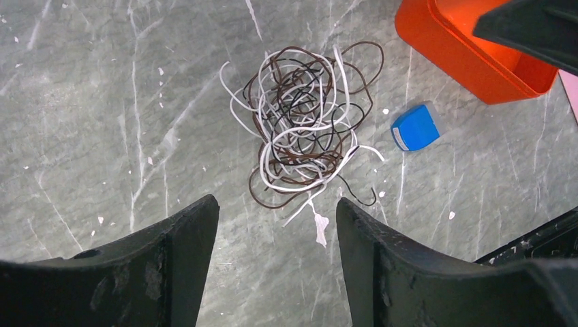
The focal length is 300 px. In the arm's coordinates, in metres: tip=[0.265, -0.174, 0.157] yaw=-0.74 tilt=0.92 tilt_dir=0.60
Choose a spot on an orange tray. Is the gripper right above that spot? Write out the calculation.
Orange tray: pixel (502, 75)
Spot straight below the gripper: (238, 181)
Offset right in the picture ≈ 0.274 m
Offset up in the picture ≈ 0.117 m
Picture right, in the arm's axes = (cos(yaw), sin(yaw)) = (cos(-0.74), sin(-0.74)) = (0.738, -0.674)
Picture up, in the arm's axes = (-sin(yaw), cos(yaw)) = (0.674, 0.738)
Move = offset right × picture right + offset up × picture up = 0.274 × (0.738, -0.674) + 0.117 × (0.674, 0.738) = (0.281, -0.098) m
New position = tip + move = (0.265, -0.174) + (0.281, -0.098) = (0.546, -0.272) m
Length of the move = √(0.281² + (-0.098)²) = 0.298 m
Lined up (within 0.02 m)? 0.298 ≥ 0.02, so no
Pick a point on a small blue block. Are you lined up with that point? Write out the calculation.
Small blue block: pixel (418, 129)
Spot straight below the gripper: (238, 181)
Offset right in the picture ≈ 0.194 m
Offset up in the picture ≈ 0.059 m
Picture right, in the arm's axes = (cos(yaw), sin(yaw)) = (cos(-0.74), sin(-0.74)) = (0.738, -0.674)
Picture up, in the arm's axes = (-sin(yaw), cos(yaw)) = (0.674, 0.738)
Move = offset right × picture right + offset up × picture up = 0.194 × (0.738, -0.674) + 0.059 × (0.674, 0.738) = (0.183, -0.087) m
New position = tip + move = (0.265, -0.174) + (0.183, -0.087) = (0.448, -0.261) m
Length of the move = √(0.183² + (-0.087)²) = 0.203 m
Lined up (within 0.02 m)? 0.203 ≥ 0.02, so no
